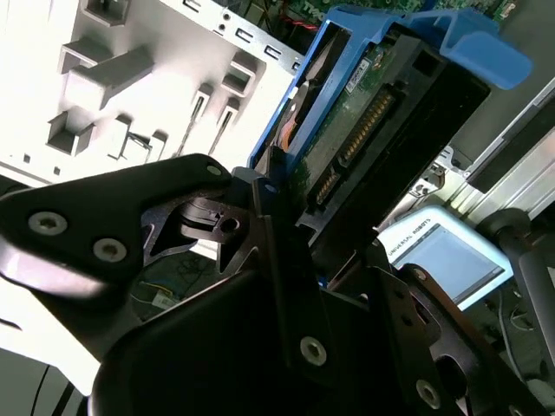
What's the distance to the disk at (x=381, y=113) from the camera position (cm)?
around 9.9 cm
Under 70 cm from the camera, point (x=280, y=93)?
yes
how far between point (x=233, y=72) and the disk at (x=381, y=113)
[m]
around 0.325 m
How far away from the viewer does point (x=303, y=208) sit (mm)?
around 117 mm
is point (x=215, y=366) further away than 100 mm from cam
no
